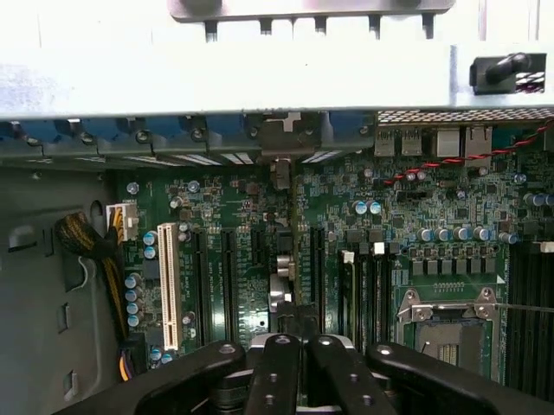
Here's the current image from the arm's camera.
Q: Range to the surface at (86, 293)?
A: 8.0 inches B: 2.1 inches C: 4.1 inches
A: A: 8.0 inches
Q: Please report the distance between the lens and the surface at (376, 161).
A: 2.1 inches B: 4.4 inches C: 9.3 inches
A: C: 9.3 inches
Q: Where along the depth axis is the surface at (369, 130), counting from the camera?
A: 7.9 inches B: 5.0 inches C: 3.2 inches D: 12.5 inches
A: B: 5.0 inches
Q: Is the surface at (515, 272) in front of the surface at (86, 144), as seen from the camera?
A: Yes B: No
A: B: No
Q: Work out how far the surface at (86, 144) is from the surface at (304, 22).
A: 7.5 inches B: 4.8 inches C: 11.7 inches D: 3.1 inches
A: A: 7.5 inches
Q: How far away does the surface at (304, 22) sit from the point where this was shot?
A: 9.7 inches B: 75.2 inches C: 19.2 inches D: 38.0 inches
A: A: 9.7 inches
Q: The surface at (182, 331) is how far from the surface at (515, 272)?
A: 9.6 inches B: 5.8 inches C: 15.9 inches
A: A: 9.6 inches
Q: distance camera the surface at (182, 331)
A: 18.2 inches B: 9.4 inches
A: B: 9.4 inches
